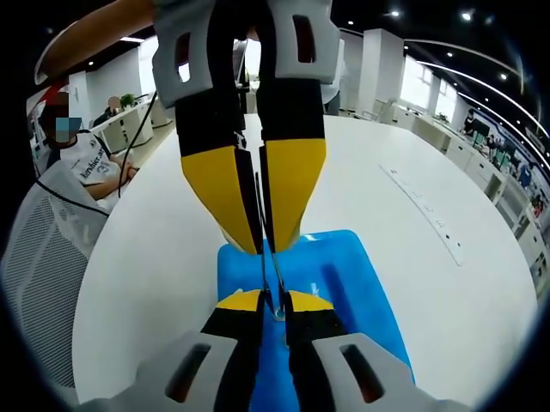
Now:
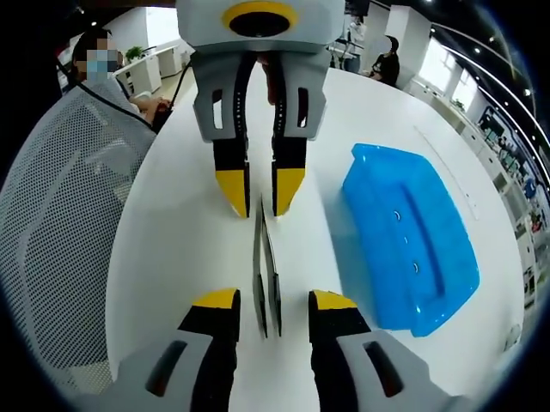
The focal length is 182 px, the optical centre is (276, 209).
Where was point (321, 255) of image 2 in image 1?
hidden
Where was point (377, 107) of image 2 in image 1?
[332, 153]
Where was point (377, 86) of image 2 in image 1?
[344, 123]
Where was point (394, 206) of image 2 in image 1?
hidden
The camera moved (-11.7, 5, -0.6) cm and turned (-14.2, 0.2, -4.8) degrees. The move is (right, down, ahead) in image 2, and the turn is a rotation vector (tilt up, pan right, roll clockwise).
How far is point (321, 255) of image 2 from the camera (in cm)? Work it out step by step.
In image 1: hidden, so can't triangulate
Depth ≈ 14.7 cm
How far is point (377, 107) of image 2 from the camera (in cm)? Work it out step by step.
In image 1: (332, 153)
Lens distortion: too large to triangulate
Depth ≈ 36.1 cm
